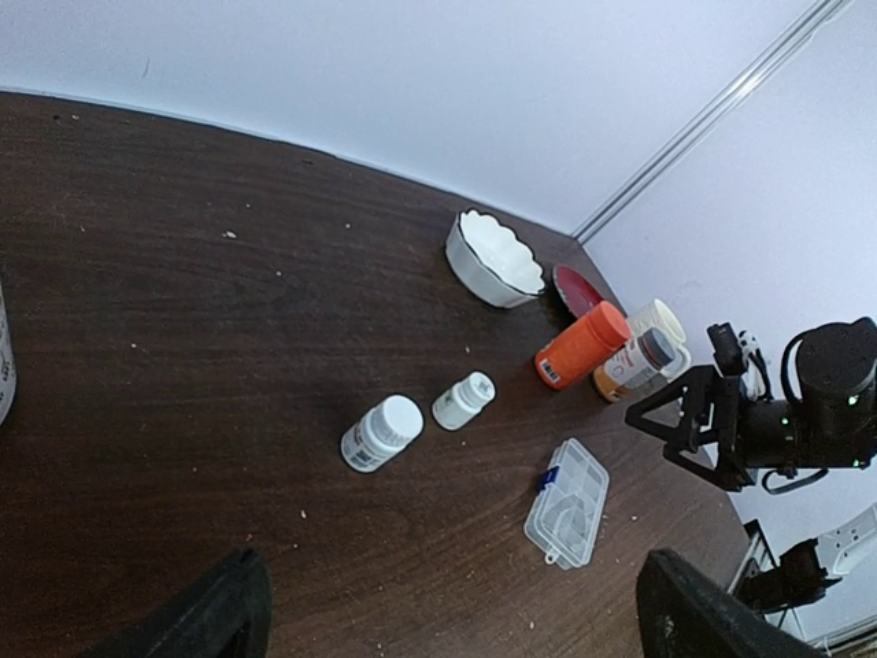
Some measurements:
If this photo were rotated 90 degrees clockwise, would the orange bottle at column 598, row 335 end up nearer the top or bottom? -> bottom
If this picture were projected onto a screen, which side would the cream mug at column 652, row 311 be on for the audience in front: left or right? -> right
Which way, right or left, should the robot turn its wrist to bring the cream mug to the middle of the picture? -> right
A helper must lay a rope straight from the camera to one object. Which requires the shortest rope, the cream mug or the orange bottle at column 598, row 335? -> the orange bottle
